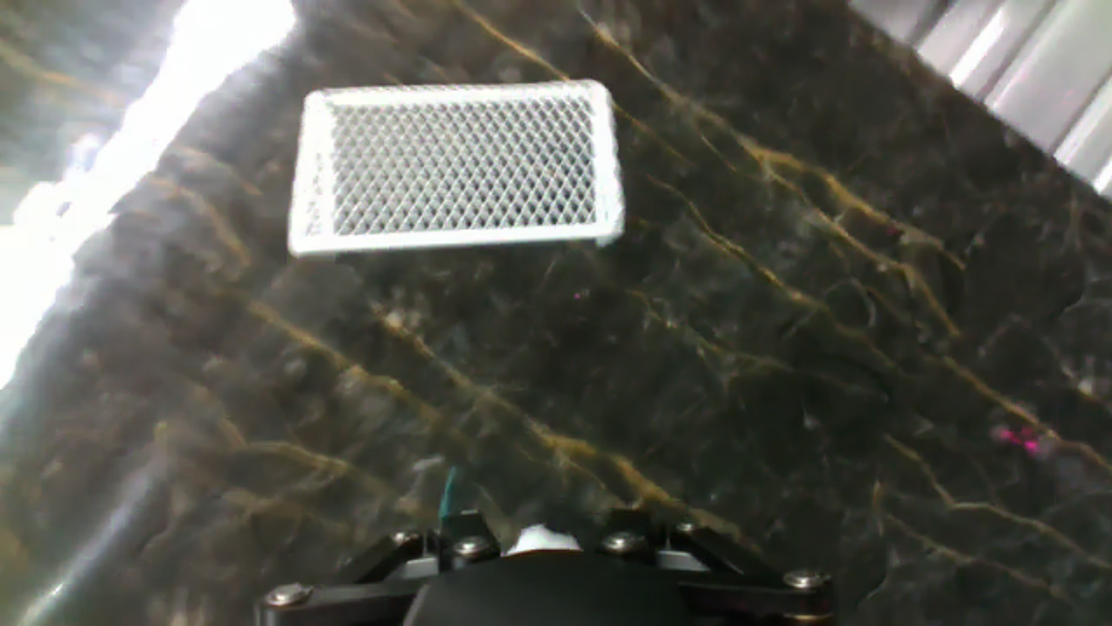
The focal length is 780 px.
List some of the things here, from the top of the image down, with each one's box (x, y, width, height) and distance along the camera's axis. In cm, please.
- white ribbed metal panel: [850, 0, 262, 196], 34.2 cm
- white wire mesh basket: [288, 82, 336, 174], 32.0 cm

